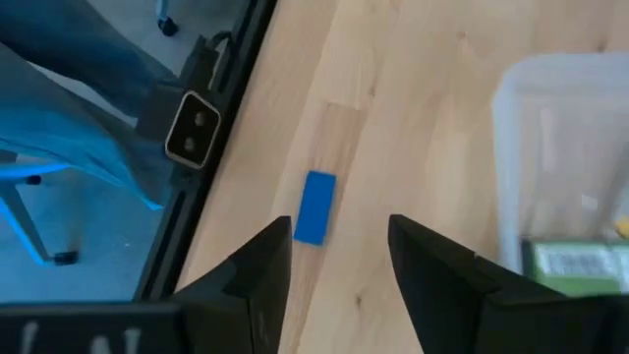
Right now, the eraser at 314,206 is 4.2 inches from the gripper tips.
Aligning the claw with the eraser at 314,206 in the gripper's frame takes 0.4 inches left and 1.5 inches down.
